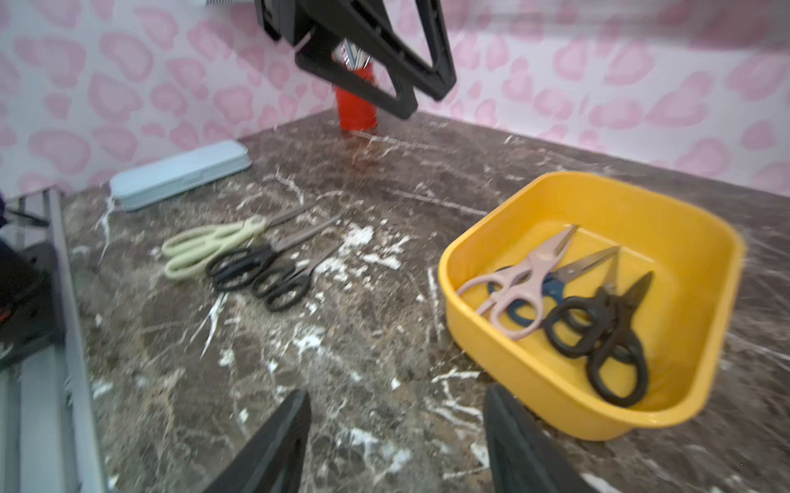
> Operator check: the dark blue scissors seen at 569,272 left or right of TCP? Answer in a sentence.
That's right.
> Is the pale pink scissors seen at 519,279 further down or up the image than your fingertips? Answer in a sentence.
In the image, the pale pink scissors seen at 519,279 appears further up.
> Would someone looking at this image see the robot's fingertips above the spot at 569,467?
Yes.
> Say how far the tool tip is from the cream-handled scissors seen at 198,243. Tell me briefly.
roughly 14 inches
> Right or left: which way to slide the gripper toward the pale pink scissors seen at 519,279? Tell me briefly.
From what I can see, right.
